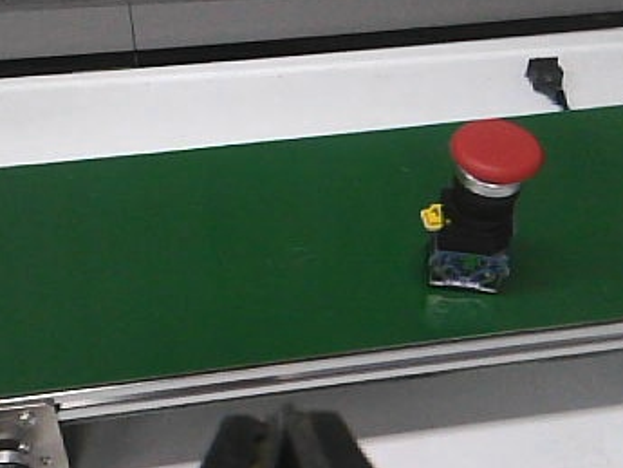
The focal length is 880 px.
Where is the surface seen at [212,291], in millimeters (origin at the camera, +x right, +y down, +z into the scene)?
(-46, 27, 407)

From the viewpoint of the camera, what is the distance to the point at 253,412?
446 mm

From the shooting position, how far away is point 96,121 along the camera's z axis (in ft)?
1.970

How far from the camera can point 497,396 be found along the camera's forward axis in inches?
17.91

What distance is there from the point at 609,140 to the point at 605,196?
46mm

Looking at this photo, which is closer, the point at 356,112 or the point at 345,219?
the point at 345,219

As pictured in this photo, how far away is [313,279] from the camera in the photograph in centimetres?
41.5

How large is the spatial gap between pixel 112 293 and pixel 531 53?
1.321ft

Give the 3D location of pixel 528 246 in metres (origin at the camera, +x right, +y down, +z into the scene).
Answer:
(0.104, 0.006, 0.432)

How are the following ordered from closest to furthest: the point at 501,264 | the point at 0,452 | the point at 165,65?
the point at 0,452, the point at 501,264, the point at 165,65

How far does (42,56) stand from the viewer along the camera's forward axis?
632mm

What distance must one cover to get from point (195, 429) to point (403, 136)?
192mm

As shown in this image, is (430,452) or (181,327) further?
(430,452)

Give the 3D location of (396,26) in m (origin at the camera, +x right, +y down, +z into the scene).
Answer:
(0.062, -0.153, 0.666)

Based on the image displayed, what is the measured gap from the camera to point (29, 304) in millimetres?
398

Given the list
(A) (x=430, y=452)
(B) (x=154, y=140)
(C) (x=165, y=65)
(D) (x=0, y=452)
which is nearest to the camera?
(D) (x=0, y=452)

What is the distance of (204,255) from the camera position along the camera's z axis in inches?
16.65

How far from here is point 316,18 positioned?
0.649 metres

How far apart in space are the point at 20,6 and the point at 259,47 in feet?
0.554

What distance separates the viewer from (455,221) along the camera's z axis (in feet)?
1.279

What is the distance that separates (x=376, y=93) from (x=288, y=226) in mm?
224

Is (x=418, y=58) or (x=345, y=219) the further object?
(x=418, y=58)

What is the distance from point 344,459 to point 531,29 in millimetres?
639
